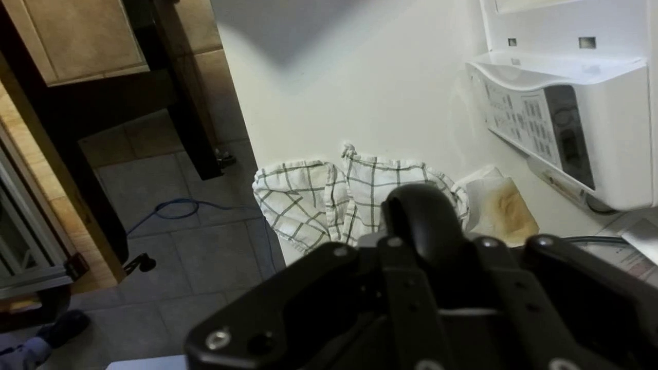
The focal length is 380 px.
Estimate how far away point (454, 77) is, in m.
0.537
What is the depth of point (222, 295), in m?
1.631
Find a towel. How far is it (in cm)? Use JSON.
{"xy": [318, 201], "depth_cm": 60.0}
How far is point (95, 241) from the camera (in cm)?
64.4
